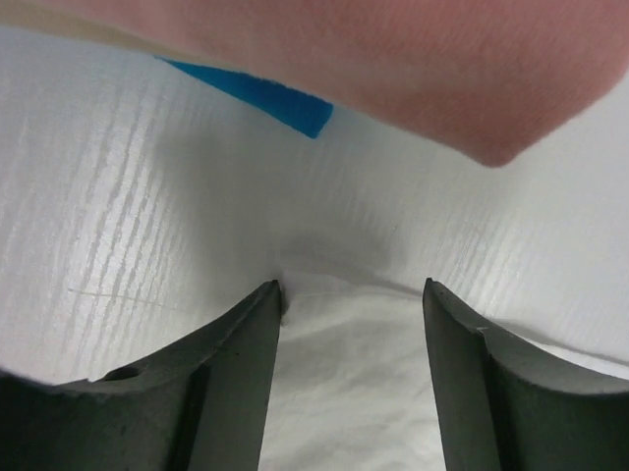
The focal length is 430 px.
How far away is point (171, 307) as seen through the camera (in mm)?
148

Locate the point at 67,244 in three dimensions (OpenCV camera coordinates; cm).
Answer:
(-7.4, 0.3, 13.6)

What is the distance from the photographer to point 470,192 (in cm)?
15.6

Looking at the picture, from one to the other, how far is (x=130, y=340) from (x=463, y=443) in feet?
0.364

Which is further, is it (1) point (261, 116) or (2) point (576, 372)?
(1) point (261, 116)

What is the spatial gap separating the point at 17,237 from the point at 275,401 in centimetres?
10.2

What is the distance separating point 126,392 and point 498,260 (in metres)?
0.151

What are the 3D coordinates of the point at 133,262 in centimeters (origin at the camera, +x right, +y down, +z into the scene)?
(-5.7, 0.9, 14.1)

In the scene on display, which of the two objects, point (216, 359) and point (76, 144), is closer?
point (216, 359)

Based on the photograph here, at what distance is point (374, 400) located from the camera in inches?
6.98

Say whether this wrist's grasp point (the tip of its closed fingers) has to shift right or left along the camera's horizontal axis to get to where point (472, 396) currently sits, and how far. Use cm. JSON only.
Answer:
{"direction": "right", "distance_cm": 1.9}

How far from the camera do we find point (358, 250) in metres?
0.155

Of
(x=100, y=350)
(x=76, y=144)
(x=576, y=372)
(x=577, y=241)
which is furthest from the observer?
(x=577, y=241)

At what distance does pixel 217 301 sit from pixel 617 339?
19.1cm

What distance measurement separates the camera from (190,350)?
8.8 cm

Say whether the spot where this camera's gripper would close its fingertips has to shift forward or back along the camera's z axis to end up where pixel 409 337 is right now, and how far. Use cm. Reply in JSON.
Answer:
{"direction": "forward", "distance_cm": 2.2}

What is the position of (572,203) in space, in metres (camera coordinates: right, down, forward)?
(0.107, -0.013, 0.166)

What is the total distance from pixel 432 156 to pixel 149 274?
4.08 inches

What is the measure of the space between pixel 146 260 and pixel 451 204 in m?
0.108

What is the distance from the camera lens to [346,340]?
0.543ft

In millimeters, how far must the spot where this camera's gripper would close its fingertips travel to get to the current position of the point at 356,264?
11

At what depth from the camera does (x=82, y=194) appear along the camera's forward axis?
13.2 cm

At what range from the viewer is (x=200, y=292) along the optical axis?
0.148 metres

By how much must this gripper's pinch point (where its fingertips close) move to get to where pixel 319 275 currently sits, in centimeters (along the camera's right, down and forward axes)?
(-1.1, -0.5, 0.6)

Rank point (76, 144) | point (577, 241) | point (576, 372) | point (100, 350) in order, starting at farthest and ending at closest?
point (577, 241) → point (100, 350) → point (76, 144) → point (576, 372)

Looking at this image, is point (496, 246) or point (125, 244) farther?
point (496, 246)

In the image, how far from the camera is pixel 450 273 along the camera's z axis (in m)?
0.165
